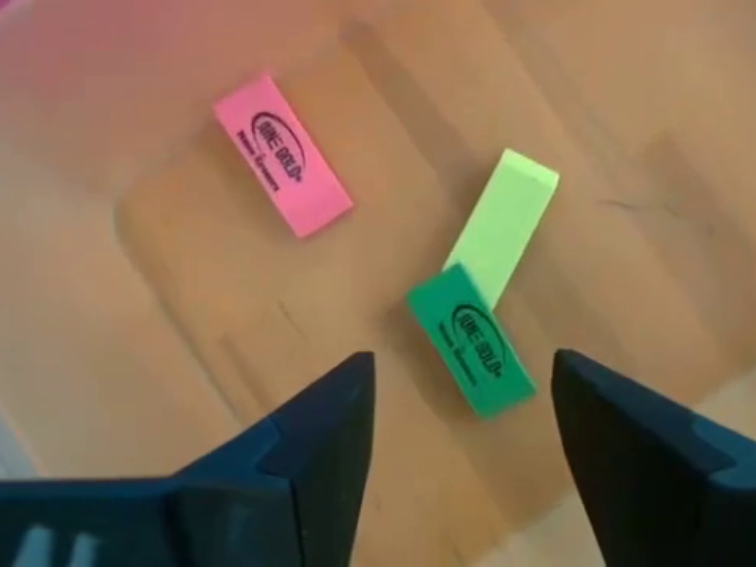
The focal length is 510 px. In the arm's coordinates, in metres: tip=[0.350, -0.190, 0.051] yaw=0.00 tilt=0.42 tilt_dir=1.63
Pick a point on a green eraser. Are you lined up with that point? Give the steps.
Green eraser: pixel (471, 340)
Spot straight below the gripper: (462, 356)
Gap right in the image ~ 0.003 m
Gap up in the image ~ 0.005 m
Image right, in the arm's axes = (cos(yaw), sin(yaw)) = (cos(0.00), sin(0.00)) = (1.000, 0.000)
Image up, in the arm's axes = (-sin(yaw), cos(yaw)) = (0.000, 1.000)
Move = gap right * image right + gap up * image up = 0.003 * (1.000, 0.000) + 0.005 * (0.000, 1.000) = (0.003, 0.005) m
Goal = tip + move = (0.350, -0.190) + (0.003, 0.005) = (0.353, -0.185) m
Length of the move = sqrt(0.003**2 + 0.005**2) = 0.006 m
Lined up (within 0.02 m)? 0.006 < 0.02, so yes
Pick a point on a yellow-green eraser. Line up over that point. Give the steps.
Yellow-green eraser: pixel (504, 221)
Spot straight below the gripper: (462, 356)
Gap right in the image ~ 0.013 m
Gap up in the image ~ 0.042 m
Image right, in the arm's axes = (cos(yaw), sin(yaw)) = (cos(0.00), sin(0.00)) = (1.000, 0.000)
Image up, in the arm's axes = (-sin(yaw), cos(yaw)) = (0.000, 1.000)
Move = gap right * image right + gap up * image up = 0.013 * (1.000, 0.000) + 0.042 * (0.000, 1.000) = (0.013, 0.042) m
Goal = tip + move = (0.350, -0.190) + (0.013, 0.042) = (0.363, -0.148) m
Length of the move = sqrt(0.013**2 + 0.042**2) = 0.044 m
Lined up already (within 0.02 m)? 0.044 >= 0.02, so no
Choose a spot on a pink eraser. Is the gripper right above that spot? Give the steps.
Pink eraser: pixel (284, 153)
Spot straight below the gripper: (462, 356)
Gap right in the image ~ -0.056 m
Gap up in the image ~ 0.063 m
Image right, in the arm's axes = (cos(yaw), sin(yaw)) = (cos(0.00), sin(0.00)) = (1.000, 0.000)
Image up, in the arm's axes = (-sin(yaw), cos(yaw)) = (0.000, 1.000)
Move = gap right * image right + gap up * image up = -0.056 * (1.000, 0.000) + 0.063 * (0.000, 1.000) = (-0.056, 0.063) m
Goal = tip + move = (0.350, -0.190) + (-0.056, 0.063) = (0.294, -0.127) m
Length of the move = sqrt((-0.056)**2 + 0.063**2) = 0.084 m
Lined up (within 0.02 m)? 0.084 >= 0.02, so no
